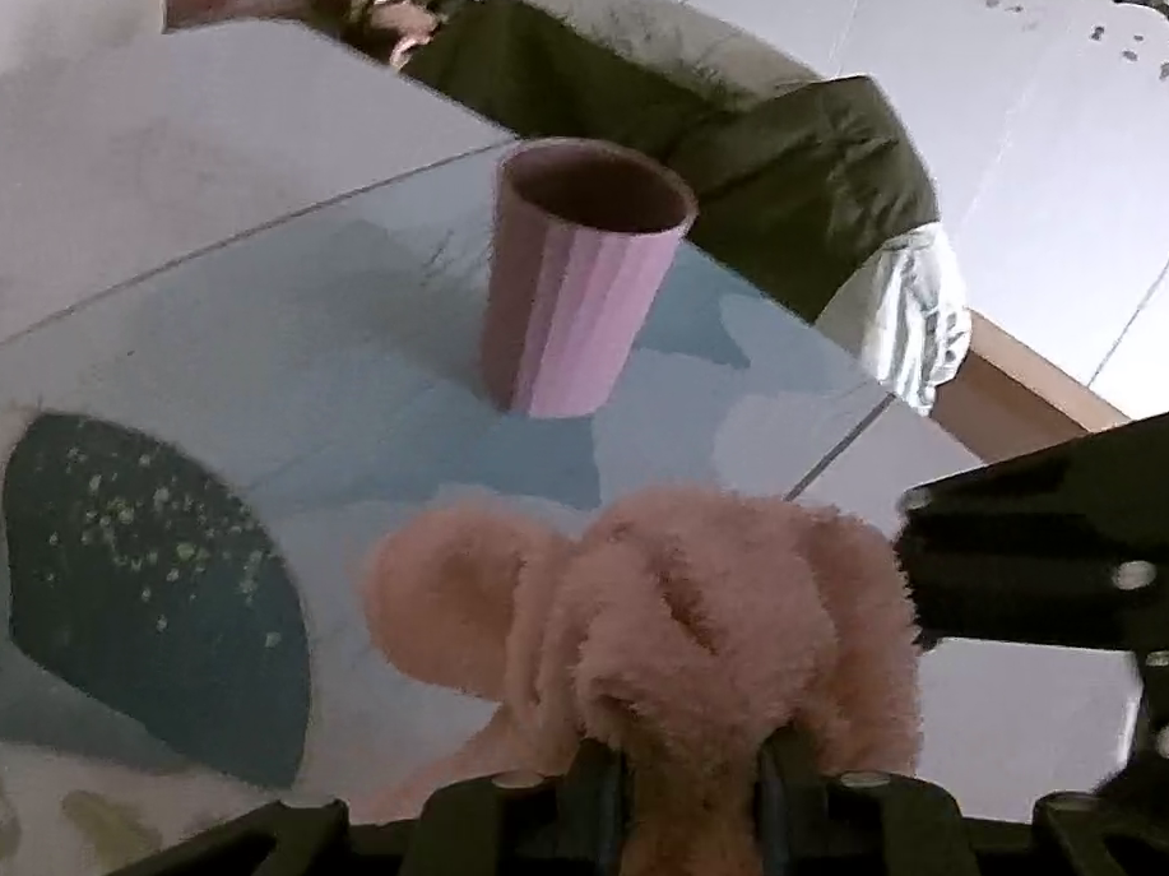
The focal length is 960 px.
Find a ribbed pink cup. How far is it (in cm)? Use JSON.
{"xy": [579, 283], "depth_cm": 35.5}
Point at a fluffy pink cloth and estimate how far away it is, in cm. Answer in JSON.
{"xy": [700, 627], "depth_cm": 14.9}
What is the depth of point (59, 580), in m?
0.286
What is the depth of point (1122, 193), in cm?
173.9
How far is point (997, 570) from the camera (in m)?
0.194
